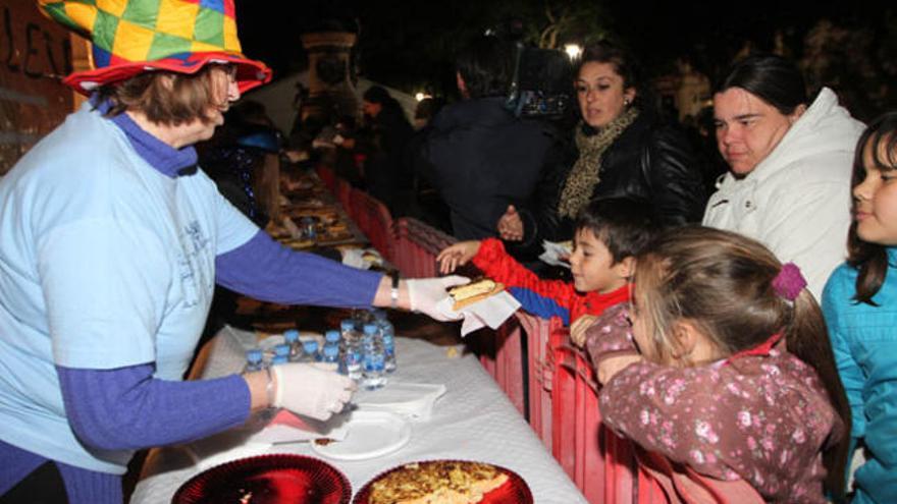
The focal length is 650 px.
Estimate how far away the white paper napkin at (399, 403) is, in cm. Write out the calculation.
Endpoints: (354, 394), (438, 400)
Physical size ~ 30.0 cm
Size in the image = sqrt((438 - 354)**2 + (400 - 394)**2) = 84 px
Depth = focal length * physical size / size in the image = 650 * 30.0 / 84 = 232.1 cm
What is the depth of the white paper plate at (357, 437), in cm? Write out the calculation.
Endpoints: (310, 441), (408, 441)
Physical size ~ 30.5 cm
Size in the image = 408 - 310 = 98 px
Depth = focal length * physical size / size in the image = 650 * 30.5 / 98 = 202.3 cm
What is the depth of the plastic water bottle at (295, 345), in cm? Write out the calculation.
Endpoints: (290, 329), (299, 361)
Physical size ~ 14.5 cm
Size in the image = sqrt((299 - 290)**2 + (361 - 329)**2) = 33 px
Depth = focal length * physical size / size in the image = 650 * 14.5 / 33 = 285.6 cm
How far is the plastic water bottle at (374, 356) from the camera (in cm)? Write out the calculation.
Endpoints: (373, 323), (373, 389)
Physical size ~ 26.2 cm
Size in the image = 389 - 323 = 66 px
Depth = focal length * physical size / size in the image = 650 * 26.2 / 66 = 258.0 cm
